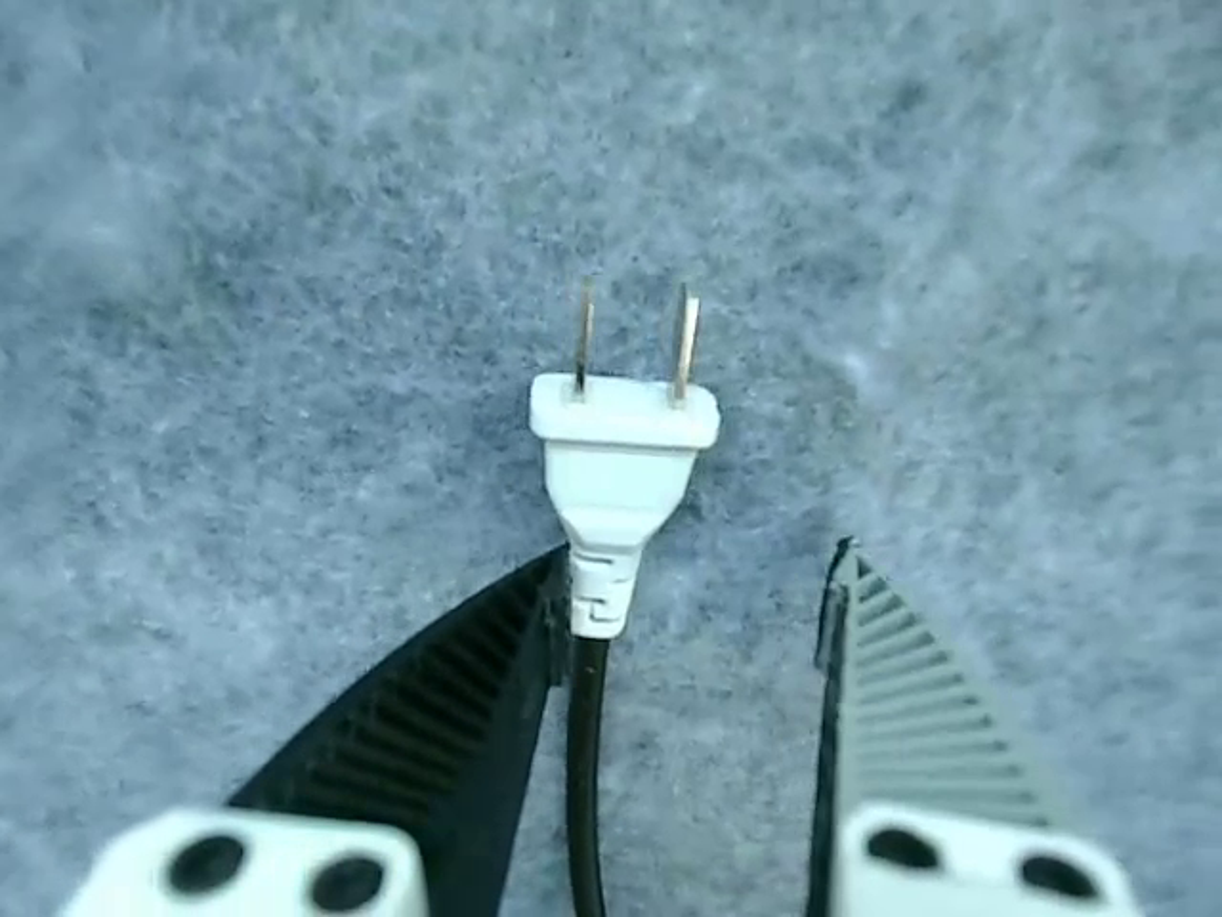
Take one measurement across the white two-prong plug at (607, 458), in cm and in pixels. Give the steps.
Actual size ≈ 2.2 cm
Opposite edges: (545, 470), (714, 438)
Size in pixels = √((714 - 545)² + (470 - 438)²) = 172 px
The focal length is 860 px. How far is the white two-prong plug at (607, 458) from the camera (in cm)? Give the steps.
Depth = focal length · actual size / size in pixels = 860 · 2.2 / 172 = 11.0 cm
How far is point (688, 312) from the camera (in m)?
0.114
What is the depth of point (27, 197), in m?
0.112
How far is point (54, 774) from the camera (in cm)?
14.9
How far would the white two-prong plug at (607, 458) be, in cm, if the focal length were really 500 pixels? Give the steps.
Depth = focal length · actual size / size in pixels = 500 · 2.2 / 172 = 6.4 cm
